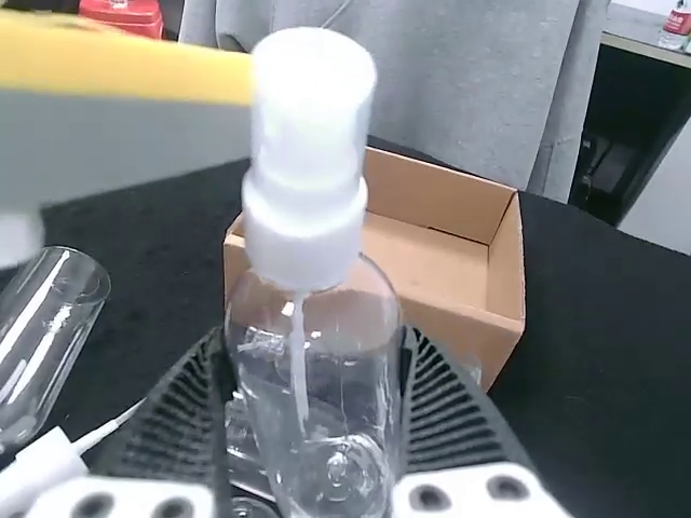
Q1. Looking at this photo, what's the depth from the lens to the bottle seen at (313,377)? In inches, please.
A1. 4.6 inches

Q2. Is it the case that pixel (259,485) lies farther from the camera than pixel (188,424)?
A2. Yes

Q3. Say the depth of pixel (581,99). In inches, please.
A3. 22.8 inches

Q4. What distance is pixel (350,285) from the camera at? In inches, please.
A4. 4.4 inches

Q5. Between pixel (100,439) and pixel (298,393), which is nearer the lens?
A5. Pixel (298,393)

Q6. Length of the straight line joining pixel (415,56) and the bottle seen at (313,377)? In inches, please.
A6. 21.0 inches

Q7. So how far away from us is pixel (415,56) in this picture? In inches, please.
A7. 22.5 inches

